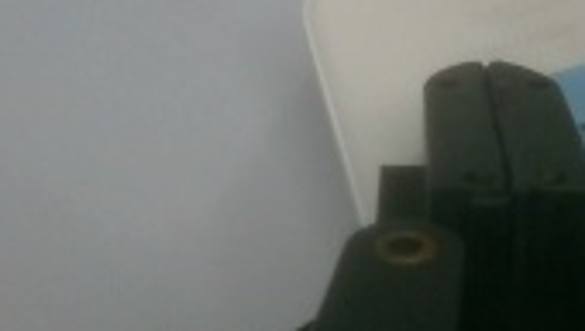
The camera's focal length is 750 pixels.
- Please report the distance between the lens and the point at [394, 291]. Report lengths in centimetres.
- 6.8cm.
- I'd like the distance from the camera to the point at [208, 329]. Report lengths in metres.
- 0.142m, roughly.
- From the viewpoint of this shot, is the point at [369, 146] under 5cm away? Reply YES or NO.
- NO.
